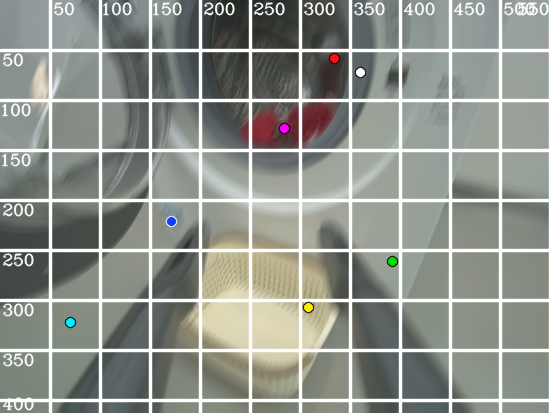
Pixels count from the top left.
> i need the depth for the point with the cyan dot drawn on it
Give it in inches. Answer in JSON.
{"answer_in": 20.9}
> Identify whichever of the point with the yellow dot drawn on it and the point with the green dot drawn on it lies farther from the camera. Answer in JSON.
{"answer": "point with the yellow dot drawn on it"}
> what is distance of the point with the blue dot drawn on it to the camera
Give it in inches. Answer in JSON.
{"answer_in": 25.8}
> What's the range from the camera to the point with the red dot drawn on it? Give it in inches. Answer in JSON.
{"answer_in": 25.0}
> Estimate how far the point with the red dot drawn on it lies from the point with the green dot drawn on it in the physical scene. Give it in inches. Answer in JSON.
{"answer_in": 18.0}
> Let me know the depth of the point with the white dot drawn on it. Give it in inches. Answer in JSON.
{"answer_in": 13.5}
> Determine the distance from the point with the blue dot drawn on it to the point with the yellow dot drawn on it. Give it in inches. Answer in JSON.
{"answer_in": 14.3}
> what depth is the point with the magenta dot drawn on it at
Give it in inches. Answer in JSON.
{"answer_in": 19.9}
